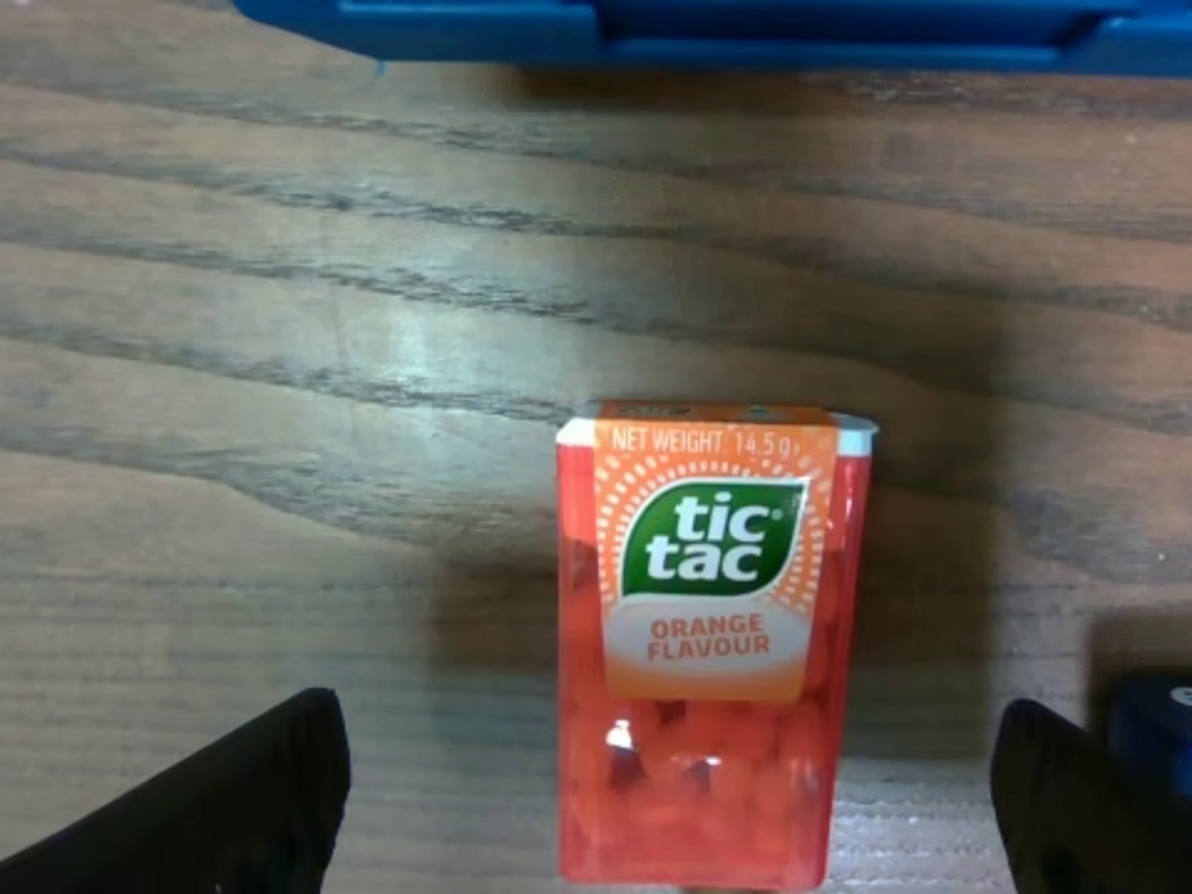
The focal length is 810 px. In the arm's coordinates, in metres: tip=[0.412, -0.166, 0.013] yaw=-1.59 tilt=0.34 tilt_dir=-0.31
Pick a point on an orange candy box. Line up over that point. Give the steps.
Orange candy box: at (718, 649)
Where the gripper would land: (653, 722)
Error right in the picture ≈ 0.008 m
Error up in the picture ≈ 0.010 m
Picture right, in the arm's axes = (cos(yaw), sin(yaw)) = (cos(-1.59), sin(-1.59)) = (-0.019, -1.000)
Picture up, in the arm's axes = (-sin(yaw), cos(yaw)) = (1.000, -0.019)
Move = error right · picture right + error up · picture up = 0.008 · (-0.019, -1.000) + 0.010 · (1.000, -0.019) = (0.010, -0.008) m
New position = tip + move = (0.412, -0.166) + (0.010, -0.008) = (0.422, -0.174) m
Length of the move = √(0.010² + (-0.008)²) = 0.013 m
Lined up to begin with (within 0.02 m)? 0.013 < 0.02, so yes
